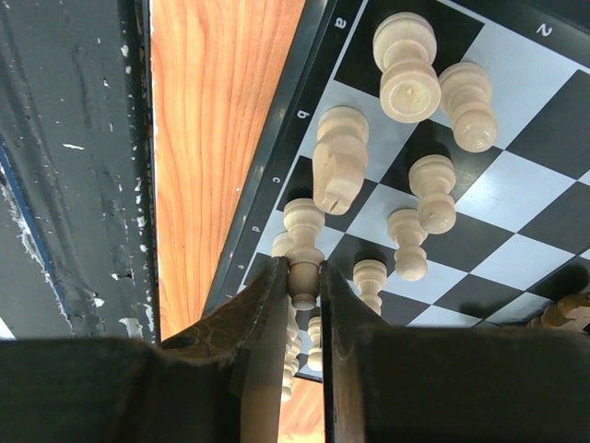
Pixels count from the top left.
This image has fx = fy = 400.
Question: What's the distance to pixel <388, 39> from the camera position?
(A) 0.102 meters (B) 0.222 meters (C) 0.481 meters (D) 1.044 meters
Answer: A

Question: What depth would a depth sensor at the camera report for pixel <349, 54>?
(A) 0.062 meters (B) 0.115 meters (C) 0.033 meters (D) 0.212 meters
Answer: B

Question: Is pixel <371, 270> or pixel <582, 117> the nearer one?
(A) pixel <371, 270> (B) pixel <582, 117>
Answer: B

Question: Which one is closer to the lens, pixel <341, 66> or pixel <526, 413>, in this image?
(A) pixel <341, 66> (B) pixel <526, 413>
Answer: B

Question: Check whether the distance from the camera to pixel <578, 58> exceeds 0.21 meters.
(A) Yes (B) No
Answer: B

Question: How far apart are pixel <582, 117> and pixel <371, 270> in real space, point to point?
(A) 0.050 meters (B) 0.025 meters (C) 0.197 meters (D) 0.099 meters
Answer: D

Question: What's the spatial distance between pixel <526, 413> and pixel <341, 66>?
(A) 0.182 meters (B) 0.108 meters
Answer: B

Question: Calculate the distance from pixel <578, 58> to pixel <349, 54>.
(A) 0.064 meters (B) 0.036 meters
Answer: A

